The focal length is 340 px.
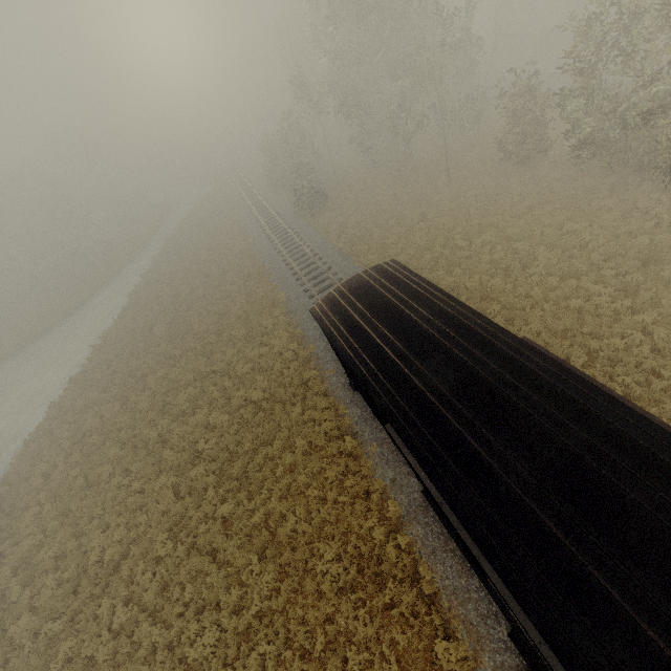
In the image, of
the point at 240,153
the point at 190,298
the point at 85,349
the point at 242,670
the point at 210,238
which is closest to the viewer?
the point at 242,670

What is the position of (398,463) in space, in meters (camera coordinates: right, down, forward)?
(2.20, 4.46, 11.65)

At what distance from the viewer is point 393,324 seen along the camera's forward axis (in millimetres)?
8961

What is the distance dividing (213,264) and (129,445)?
19211 millimetres

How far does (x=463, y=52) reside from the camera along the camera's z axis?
26.4m

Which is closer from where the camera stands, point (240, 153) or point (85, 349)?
point (85, 349)

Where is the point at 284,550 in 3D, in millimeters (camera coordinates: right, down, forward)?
(-1732, 7340, 11430)

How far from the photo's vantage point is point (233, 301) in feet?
84.7

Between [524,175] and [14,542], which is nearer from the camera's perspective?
[14,542]

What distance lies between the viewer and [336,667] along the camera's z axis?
8820 millimetres

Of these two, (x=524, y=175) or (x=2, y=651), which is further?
(x=524, y=175)

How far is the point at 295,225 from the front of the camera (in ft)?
102

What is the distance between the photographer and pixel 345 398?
14625 millimetres

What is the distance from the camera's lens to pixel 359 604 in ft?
31.1

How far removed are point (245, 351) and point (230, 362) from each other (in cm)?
112

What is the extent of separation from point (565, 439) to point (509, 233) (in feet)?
54.4

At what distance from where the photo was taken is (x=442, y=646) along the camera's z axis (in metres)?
8.07

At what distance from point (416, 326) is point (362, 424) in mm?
6165

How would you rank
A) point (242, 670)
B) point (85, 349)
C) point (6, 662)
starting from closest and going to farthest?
point (242, 670), point (6, 662), point (85, 349)

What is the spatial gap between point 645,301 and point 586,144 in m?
10.8
